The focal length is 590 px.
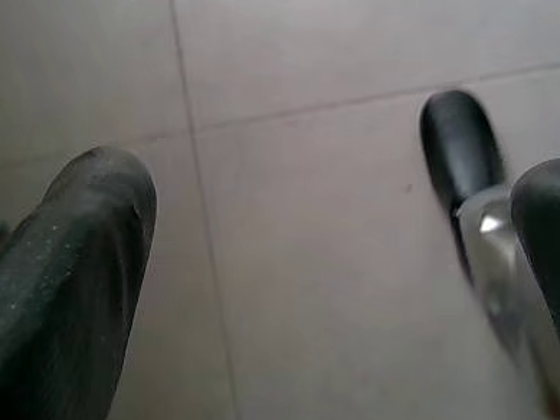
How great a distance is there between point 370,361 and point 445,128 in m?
0.272

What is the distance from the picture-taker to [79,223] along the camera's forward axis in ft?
0.246

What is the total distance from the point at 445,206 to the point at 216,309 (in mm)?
284

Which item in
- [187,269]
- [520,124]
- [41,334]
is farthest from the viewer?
[187,269]

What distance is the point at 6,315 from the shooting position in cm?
6.2

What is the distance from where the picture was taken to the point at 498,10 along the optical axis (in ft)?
1.974

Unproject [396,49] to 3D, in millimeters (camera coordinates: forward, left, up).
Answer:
(623, -127, 174)

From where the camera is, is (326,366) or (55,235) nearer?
(55,235)

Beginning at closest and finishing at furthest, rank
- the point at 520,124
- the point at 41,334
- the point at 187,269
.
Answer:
the point at 41,334 → the point at 520,124 → the point at 187,269

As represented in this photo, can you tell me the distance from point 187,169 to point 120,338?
0.602 m

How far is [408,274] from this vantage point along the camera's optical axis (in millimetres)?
651

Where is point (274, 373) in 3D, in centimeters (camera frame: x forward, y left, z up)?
(69.2, 0.6, -18.6)

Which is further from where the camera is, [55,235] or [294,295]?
[294,295]

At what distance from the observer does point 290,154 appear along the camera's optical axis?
2.155 feet

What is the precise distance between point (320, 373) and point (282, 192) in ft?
0.690

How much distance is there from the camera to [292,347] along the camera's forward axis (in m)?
0.684

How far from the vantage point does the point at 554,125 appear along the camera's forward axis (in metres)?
0.610

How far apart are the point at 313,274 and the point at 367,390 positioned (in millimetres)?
144

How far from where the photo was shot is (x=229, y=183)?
67.2 centimetres

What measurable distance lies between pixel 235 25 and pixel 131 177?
1.923 feet

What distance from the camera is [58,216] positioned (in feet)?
0.250

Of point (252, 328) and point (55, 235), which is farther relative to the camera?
point (252, 328)

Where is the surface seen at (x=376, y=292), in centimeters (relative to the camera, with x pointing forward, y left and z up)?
(66.0, -10.7, -9.1)
